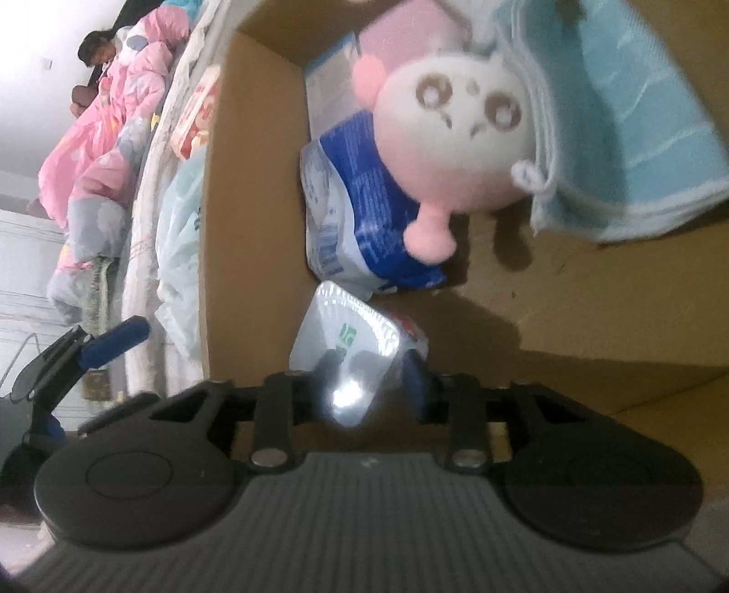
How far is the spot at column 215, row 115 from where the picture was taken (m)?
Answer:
About 0.205 m from the camera.
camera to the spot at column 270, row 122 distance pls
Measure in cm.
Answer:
24.1 cm from the camera.
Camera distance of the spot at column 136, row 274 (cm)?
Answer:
It's 48.5 cm away.
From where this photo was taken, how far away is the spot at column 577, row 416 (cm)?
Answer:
That's 6.6 cm.
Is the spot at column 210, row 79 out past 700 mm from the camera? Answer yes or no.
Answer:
no
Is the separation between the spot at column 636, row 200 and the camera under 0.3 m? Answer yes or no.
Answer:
yes
